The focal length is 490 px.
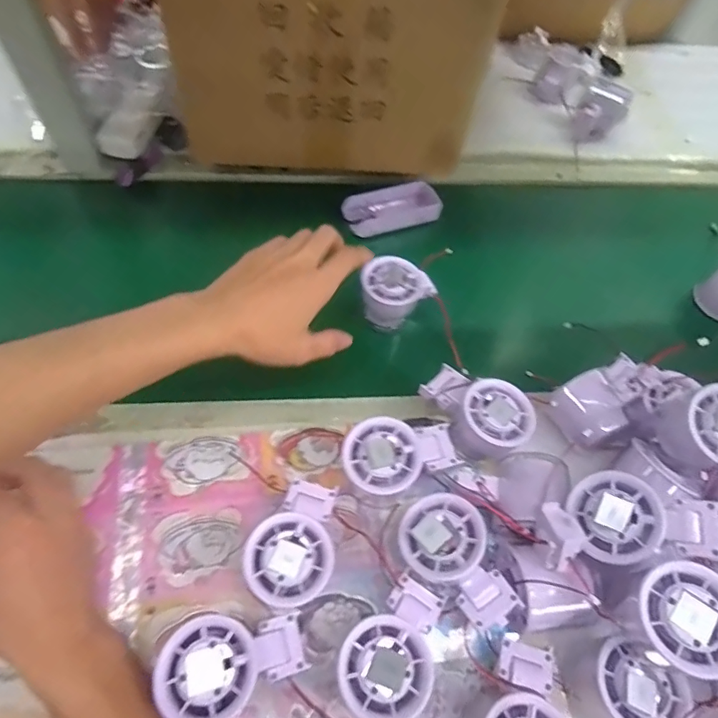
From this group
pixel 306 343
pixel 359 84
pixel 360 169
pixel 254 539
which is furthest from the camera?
pixel 360 169

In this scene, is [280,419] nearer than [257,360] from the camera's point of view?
No

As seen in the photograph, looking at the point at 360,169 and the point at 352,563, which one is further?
the point at 360,169

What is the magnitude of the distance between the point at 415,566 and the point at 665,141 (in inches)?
26.21

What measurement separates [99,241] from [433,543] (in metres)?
0.59

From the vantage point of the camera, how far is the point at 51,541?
0.34 metres

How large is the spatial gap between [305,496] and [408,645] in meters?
0.12

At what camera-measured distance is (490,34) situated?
0.48 metres

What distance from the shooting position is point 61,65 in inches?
19.88

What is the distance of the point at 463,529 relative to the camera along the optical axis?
337 mm

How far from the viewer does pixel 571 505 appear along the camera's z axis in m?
0.35

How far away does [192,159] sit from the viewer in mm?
580

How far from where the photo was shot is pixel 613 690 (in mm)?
309

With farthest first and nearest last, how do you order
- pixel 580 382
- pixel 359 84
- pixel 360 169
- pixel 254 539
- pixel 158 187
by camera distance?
pixel 158 187, pixel 360 169, pixel 359 84, pixel 580 382, pixel 254 539

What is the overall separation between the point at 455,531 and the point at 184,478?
0.708 feet

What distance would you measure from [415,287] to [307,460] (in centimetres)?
19.2

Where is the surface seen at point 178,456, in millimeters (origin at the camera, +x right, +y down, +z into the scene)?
(-148, 80, 404)

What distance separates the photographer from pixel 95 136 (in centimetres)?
55.2

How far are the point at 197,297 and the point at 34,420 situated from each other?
124 mm

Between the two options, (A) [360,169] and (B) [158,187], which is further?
(B) [158,187]

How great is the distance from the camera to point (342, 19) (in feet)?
1.45

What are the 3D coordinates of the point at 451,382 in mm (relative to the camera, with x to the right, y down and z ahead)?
(79, 20, 420)

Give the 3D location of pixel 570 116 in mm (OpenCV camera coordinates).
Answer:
(290, -333, 678)
